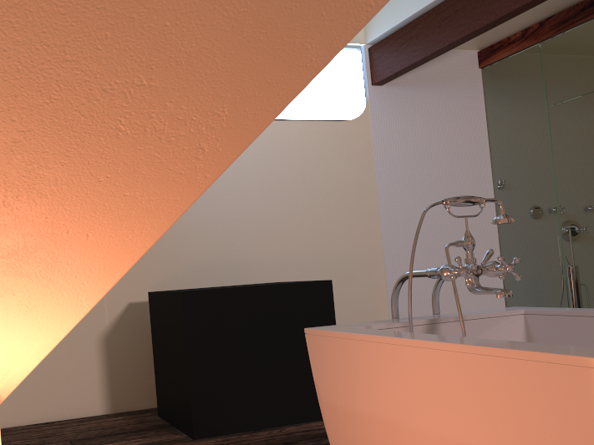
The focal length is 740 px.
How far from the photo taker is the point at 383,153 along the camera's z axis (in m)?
5.68

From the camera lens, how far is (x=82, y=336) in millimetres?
4639

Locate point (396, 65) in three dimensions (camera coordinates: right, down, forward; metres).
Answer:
(0.71, -1.12, 5.39)

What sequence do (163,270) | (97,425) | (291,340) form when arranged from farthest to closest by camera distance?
(163,270)
(97,425)
(291,340)

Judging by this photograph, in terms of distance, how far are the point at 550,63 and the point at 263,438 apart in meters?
3.47

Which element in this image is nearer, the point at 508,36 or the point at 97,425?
the point at 97,425

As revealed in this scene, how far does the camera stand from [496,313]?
2371 millimetres

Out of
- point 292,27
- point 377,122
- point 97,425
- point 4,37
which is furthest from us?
point 377,122

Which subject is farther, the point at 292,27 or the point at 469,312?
the point at 469,312

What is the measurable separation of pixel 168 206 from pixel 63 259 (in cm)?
22

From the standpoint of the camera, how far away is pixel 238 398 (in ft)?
12.7

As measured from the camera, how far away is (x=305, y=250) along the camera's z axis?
5.33 m

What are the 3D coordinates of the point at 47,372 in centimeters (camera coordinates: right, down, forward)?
(-156, 94, 454)

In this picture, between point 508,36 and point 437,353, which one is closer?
point 437,353

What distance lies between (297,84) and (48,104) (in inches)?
13.7

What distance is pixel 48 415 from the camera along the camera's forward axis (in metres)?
4.52

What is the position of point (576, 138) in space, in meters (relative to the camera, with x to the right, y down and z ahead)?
(1.93, -0.58, 5.24)

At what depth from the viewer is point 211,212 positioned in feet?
16.6

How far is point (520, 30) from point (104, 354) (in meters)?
3.87

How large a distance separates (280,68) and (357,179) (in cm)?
456

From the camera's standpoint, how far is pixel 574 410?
1.27 meters

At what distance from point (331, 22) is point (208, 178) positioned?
34 centimetres

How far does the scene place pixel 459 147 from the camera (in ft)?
19.6
